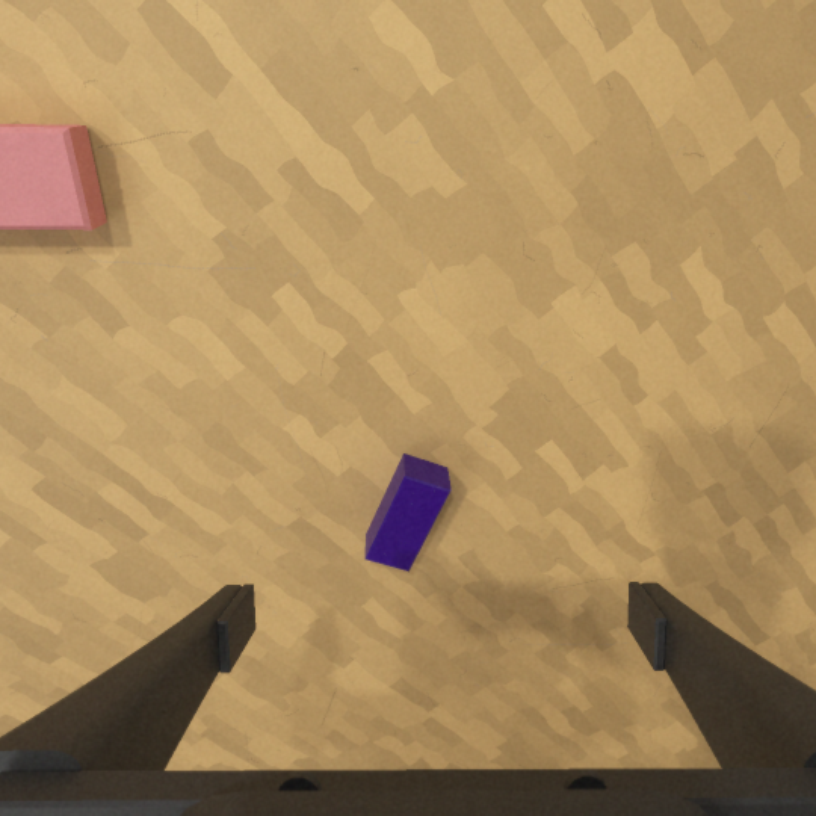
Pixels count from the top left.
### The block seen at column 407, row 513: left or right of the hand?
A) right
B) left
B)

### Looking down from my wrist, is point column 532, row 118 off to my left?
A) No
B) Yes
A)

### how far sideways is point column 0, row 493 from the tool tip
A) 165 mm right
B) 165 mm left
B)

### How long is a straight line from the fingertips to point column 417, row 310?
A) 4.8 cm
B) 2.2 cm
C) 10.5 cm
C)

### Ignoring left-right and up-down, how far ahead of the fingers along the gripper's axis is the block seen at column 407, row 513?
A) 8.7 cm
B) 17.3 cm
A)

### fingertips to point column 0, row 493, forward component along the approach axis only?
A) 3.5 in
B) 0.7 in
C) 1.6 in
A)

